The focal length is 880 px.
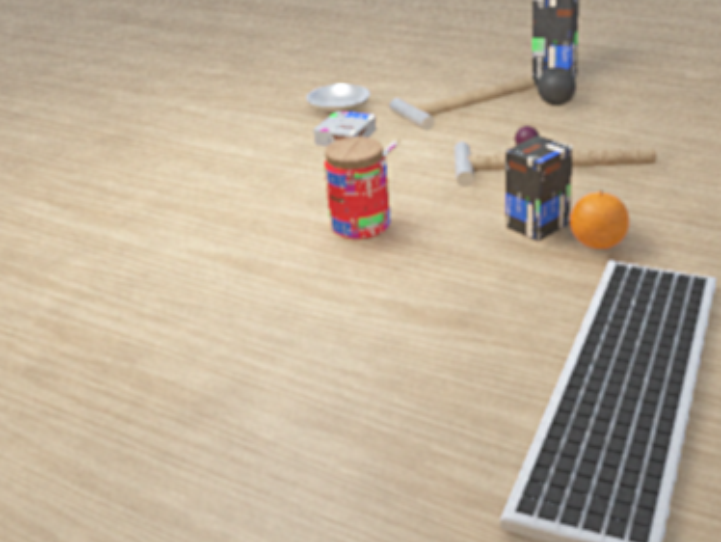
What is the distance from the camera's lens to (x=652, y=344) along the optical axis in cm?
91.4

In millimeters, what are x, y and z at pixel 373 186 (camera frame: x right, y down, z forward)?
(17, -112, 1151)

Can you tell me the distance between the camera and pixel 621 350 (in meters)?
0.908

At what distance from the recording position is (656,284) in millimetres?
1011

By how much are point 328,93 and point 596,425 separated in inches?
39.60

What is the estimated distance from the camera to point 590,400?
848 mm

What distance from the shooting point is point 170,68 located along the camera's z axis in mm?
1895

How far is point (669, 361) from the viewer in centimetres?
88.9

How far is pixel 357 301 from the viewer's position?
41.91 inches

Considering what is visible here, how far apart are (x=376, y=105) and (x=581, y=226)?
2.112 ft

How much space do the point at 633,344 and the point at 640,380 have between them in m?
0.061

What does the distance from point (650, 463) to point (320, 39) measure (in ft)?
4.836

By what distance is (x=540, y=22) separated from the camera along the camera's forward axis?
1590mm

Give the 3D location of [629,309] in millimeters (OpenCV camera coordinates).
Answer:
(304, 44, 971)

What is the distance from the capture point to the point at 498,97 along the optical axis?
1.603 meters

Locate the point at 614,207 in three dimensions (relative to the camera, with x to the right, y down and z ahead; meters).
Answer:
(0.320, -0.079, 1.077)
